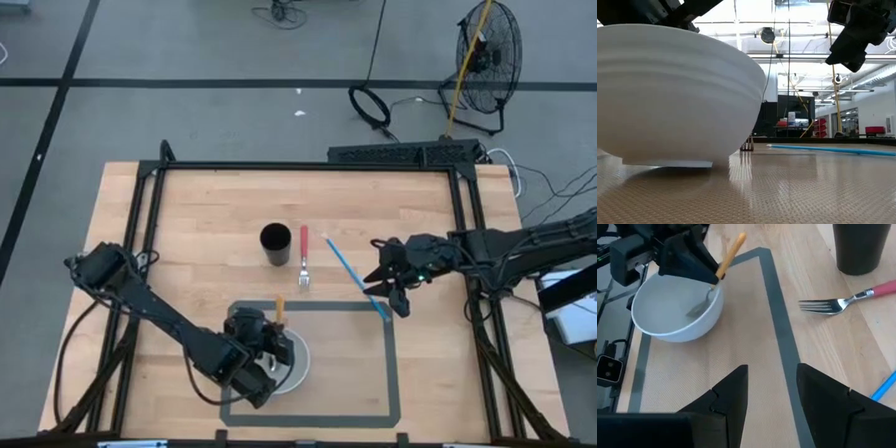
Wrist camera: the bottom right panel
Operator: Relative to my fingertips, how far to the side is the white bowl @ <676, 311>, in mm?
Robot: 153mm left, approximately.
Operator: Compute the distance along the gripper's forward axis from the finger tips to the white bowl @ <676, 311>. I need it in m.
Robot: 0.280m from the fingertips.
